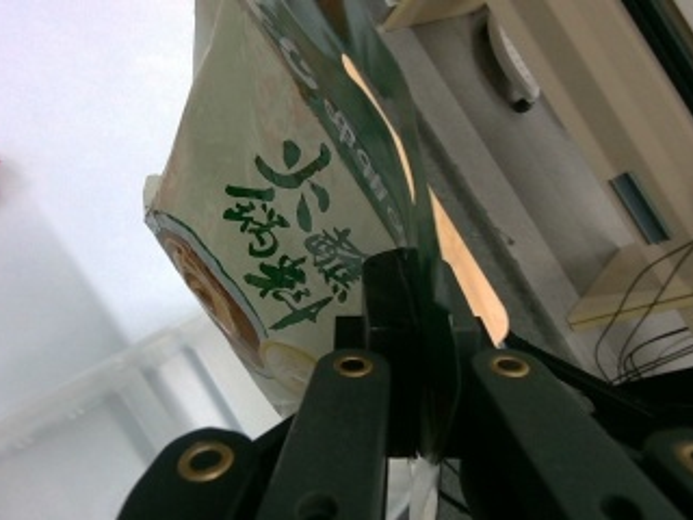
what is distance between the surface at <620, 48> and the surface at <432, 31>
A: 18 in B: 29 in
B

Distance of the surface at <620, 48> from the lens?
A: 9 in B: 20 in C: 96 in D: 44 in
D

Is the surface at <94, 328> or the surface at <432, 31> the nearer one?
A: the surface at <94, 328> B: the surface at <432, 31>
A

